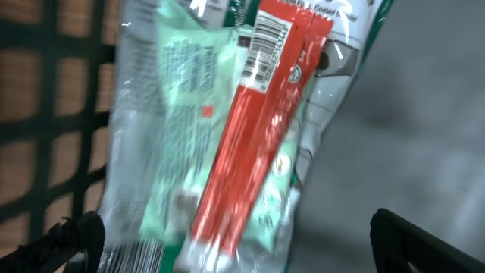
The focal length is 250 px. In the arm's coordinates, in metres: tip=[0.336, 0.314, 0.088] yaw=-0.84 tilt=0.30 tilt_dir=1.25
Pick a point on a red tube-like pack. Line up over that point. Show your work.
Red tube-like pack: at (292, 30)
Spot straight below the gripper: (252, 188)
Error right in the image: about 0.017 m
Error up in the image: about 0.077 m
Image right, in the arm's axes = (cos(yaw), sin(yaw)) = (cos(-0.84), sin(-0.84)) = (0.667, -0.745)
Image up, in the arm's axes = (-sin(yaw), cos(yaw)) = (0.745, 0.667)
Move = error right * image right + error up * image up = 0.017 * (0.667, -0.745) + 0.077 * (0.745, 0.667) = (0.069, 0.039) m
Target = tip + move = (0.336, 0.314) + (0.069, 0.039) = (0.405, 0.353) m
Length of the move = sqrt(0.069^2 + 0.039^2) = 0.079 m
Lined up before moving (within 0.02 m)? 0.079 >= 0.02, so no
